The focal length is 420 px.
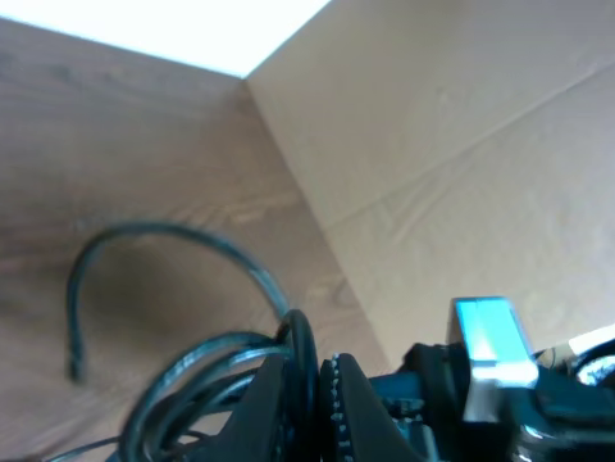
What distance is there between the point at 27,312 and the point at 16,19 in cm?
41.6

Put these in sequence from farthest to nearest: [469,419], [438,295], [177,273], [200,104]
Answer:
[438,295] > [200,104] > [177,273] > [469,419]

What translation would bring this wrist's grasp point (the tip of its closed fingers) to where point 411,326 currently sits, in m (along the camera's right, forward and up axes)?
(0.230, 0.818, -0.176)

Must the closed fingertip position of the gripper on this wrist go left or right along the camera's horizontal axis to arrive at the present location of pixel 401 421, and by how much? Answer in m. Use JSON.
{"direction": "right", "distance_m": 0.044}

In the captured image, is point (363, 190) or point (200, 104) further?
point (363, 190)

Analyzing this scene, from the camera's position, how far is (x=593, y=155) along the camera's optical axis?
71.8 centimetres

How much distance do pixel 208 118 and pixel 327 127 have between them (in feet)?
0.878

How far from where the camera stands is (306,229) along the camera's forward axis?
91.9 cm

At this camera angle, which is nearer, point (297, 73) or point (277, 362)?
point (277, 362)

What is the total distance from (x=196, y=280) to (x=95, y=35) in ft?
1.410

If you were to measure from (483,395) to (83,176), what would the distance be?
53.9 cm

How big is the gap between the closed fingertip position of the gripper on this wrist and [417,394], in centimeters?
13.3

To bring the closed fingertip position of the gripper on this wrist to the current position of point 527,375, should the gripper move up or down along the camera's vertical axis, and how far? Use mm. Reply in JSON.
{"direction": "down", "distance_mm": 20}

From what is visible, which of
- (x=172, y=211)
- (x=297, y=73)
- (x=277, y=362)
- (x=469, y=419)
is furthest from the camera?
(x=297, y=73)

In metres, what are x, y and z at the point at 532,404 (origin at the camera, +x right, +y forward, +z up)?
(0.084, 0.153, -0.065)

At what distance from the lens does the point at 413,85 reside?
2.758 ft

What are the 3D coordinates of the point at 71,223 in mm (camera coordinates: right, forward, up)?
(-283, 499, 9)

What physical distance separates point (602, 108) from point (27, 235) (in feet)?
2.882

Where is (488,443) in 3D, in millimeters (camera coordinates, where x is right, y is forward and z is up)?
(78, 177, -91)

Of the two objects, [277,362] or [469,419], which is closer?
[277,362]

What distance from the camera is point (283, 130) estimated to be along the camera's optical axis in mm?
985

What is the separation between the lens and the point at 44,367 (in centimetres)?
40.9

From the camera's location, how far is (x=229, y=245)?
70.1 centimetres

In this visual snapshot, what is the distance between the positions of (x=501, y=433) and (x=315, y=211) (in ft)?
2.703

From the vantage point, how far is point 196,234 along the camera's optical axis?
652mm

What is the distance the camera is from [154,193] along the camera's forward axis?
62.3 centimetres

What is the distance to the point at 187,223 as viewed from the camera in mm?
647
